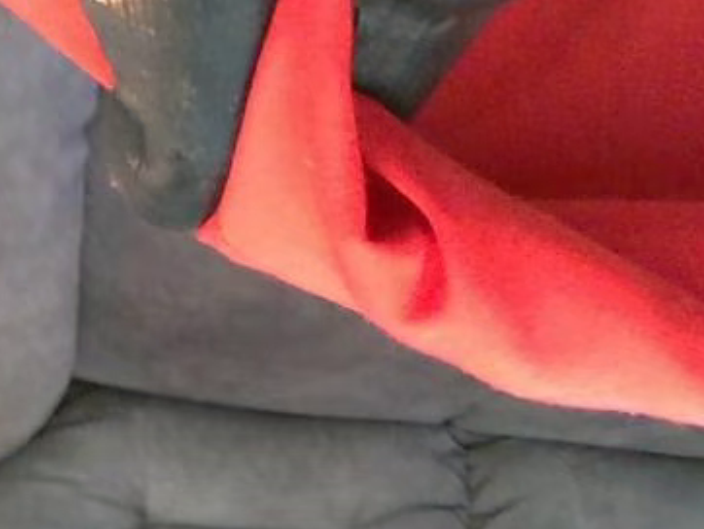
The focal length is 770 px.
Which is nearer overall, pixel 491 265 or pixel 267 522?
pixel 491 265

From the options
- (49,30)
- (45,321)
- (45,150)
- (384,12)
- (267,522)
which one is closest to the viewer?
(384,12)

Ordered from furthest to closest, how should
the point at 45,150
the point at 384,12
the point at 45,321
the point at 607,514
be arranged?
the point at 607,514
the point at 45,321
the point at 45,150
the point at 384,12

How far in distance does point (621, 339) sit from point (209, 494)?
2.580ft

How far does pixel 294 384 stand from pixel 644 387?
2.409ft

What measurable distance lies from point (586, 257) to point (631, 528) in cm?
100.7

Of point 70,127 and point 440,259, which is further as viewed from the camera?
point 70,127

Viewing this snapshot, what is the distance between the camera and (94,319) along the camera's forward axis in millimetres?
677

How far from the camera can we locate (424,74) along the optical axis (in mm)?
63

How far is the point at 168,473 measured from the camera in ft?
2.578

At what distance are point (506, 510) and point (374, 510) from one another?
0.172m

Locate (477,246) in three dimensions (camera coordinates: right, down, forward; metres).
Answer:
(0.010, -0.001, 0.064)

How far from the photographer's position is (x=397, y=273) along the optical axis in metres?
0.065

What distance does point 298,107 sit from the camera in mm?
60

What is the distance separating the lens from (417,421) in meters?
0.913

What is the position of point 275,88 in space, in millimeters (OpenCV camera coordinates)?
(-6, -14, 60)

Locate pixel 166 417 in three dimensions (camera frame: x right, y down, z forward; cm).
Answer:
(-19.7, 16.2, 79.8)

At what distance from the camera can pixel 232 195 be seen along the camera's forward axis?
2.78 inches

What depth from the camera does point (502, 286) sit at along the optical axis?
0.213 ft

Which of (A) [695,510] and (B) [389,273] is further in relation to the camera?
(A) [695,510]

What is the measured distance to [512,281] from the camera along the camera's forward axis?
0.065 m

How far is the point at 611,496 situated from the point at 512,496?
0.123 metres
